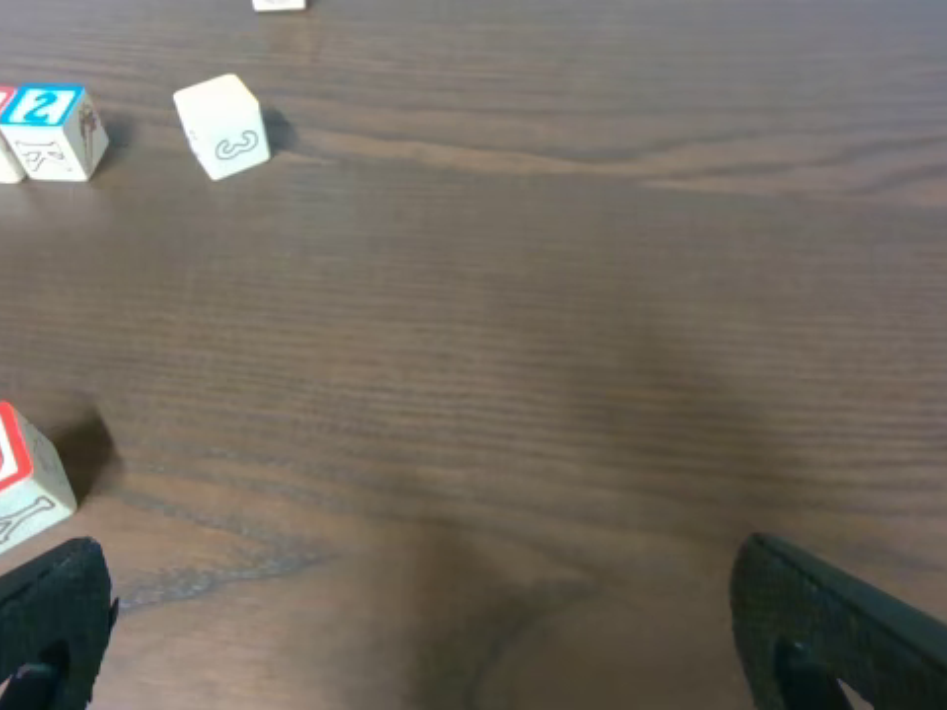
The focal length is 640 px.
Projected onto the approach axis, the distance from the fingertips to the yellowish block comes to 21.9 cm.
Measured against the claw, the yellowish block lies left.
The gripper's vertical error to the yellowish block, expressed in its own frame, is 4.6 cm up.
